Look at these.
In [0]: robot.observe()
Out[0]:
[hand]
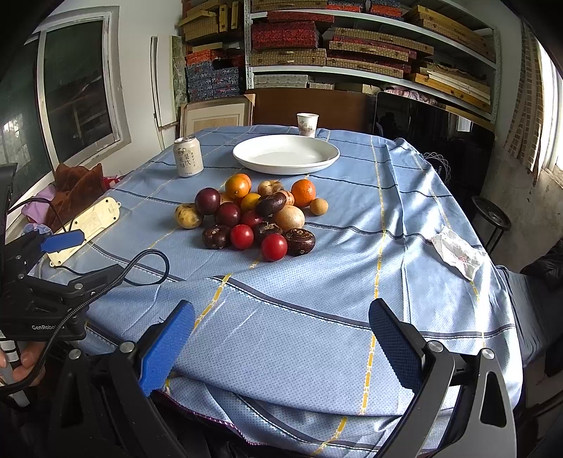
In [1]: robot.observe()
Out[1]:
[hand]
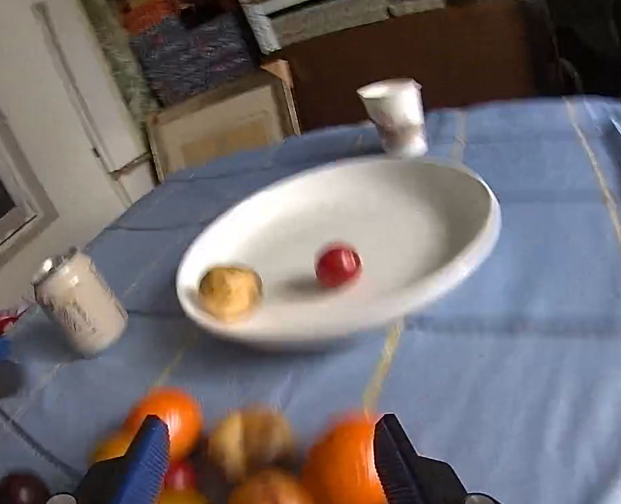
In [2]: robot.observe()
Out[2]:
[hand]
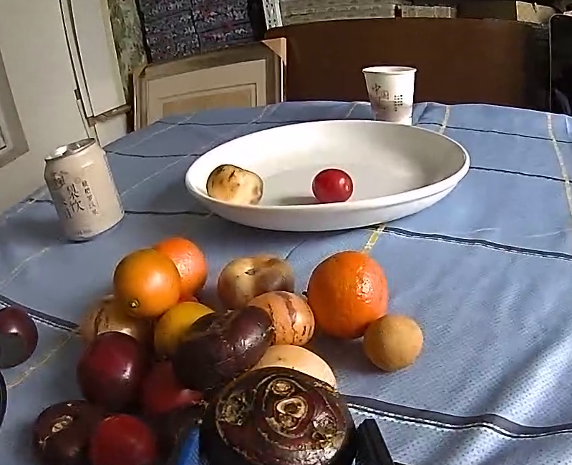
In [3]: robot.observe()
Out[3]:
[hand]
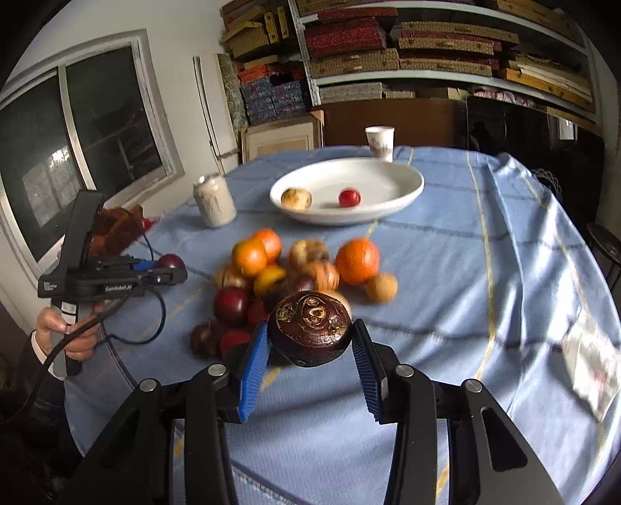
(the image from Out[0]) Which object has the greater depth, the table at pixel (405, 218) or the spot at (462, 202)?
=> the spot at (462, 202)
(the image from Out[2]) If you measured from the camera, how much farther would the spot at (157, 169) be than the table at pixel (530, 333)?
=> approx. 0.355 m
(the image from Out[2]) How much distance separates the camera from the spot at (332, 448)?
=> approx. 0.100 m
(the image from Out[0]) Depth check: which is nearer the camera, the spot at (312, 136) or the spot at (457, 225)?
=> the spot at (457, 225)
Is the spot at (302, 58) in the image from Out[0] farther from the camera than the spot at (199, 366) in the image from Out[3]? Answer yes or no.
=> yes
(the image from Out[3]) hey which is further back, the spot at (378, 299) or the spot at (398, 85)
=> the spot at (398, 85)
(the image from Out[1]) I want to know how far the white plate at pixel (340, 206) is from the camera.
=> approx. 0.414 m
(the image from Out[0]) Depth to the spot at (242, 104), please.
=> approx. 1.342 m
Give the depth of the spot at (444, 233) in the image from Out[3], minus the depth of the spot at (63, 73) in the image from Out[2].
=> -1.168 m
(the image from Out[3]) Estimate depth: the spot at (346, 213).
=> approx. 0.284 m
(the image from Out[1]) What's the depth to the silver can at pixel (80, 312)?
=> approx. 0.323 m
